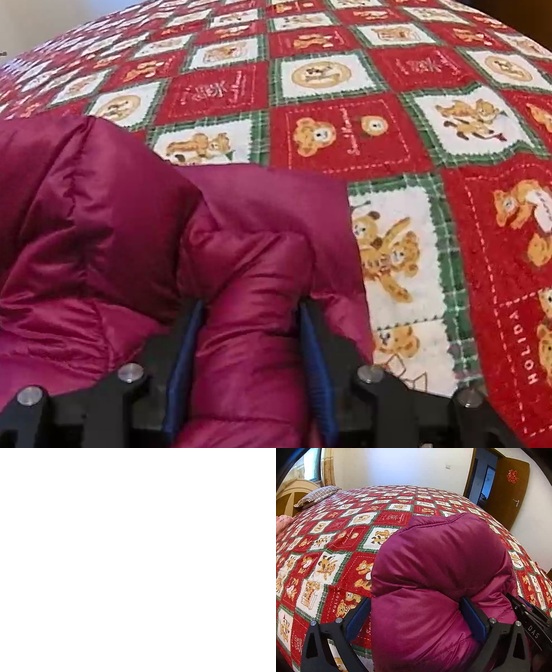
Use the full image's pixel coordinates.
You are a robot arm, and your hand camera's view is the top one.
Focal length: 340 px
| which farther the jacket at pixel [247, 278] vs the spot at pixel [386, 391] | the jacket at pixel [247, 278] |
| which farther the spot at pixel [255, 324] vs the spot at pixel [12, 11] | the spot at pixel [12, 11] |
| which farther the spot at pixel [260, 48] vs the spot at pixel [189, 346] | the spot at pixel [260, 48] |
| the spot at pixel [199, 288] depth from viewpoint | 11.6cm |
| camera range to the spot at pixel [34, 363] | 8.6cm |
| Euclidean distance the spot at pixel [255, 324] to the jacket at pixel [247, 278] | 1.7cm |
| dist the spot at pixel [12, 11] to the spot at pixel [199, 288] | 257.1cm |
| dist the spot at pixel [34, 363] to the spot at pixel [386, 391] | 10.7cm |
